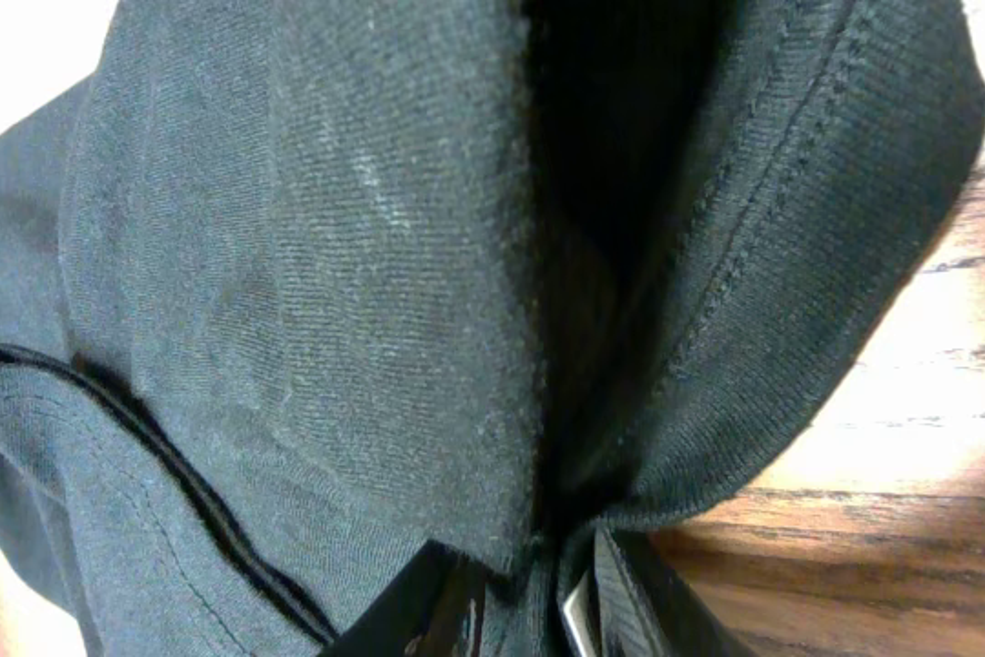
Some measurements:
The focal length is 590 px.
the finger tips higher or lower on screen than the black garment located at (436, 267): Lower.
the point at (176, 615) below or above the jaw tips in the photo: Below.
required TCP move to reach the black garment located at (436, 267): Left by 1.2 cm, up by 4.7 cm and back by 0.3 cm.
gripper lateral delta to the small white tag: Right by 0.6 cm.
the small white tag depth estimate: 8.6 cm.
